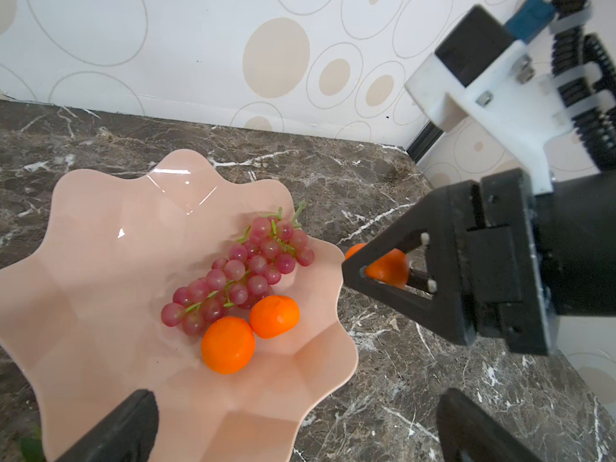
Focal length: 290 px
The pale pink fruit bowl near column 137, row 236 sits 0.223 meters from the gripper's fingertips.
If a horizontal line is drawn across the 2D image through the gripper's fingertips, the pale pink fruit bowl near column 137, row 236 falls above it.
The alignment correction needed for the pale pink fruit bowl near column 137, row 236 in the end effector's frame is 0.139 meters to the left and 0.024 meters down.
